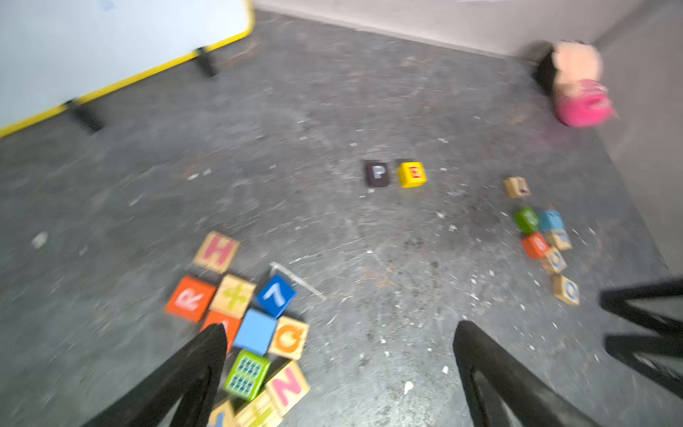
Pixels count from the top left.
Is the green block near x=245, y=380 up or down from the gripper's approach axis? down
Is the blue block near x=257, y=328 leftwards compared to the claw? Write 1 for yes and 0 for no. 1
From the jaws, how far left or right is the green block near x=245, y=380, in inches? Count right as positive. -3.3
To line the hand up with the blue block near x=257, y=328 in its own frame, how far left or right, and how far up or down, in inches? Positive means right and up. (-3.1, -4.4)
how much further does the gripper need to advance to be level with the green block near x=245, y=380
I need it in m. 0.057
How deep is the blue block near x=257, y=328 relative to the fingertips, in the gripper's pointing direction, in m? 0.089
